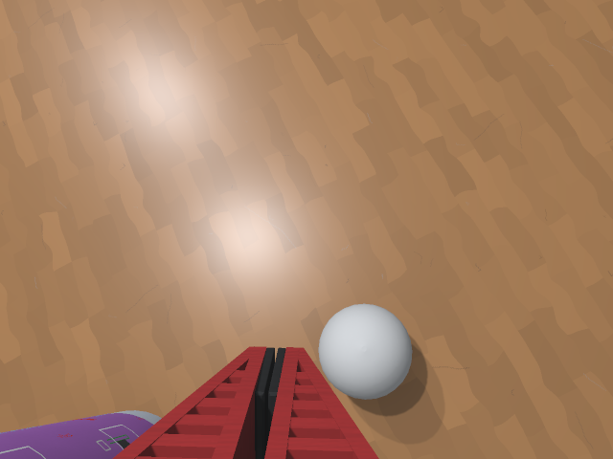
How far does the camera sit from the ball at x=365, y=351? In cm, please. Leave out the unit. 19.4
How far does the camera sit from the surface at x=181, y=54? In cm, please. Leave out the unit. 29.4
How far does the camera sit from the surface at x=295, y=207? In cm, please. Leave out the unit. 25.8
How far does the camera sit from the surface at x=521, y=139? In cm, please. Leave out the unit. 25.2
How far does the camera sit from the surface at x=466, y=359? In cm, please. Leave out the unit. 22.6
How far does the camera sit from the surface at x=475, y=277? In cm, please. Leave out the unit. 23.6
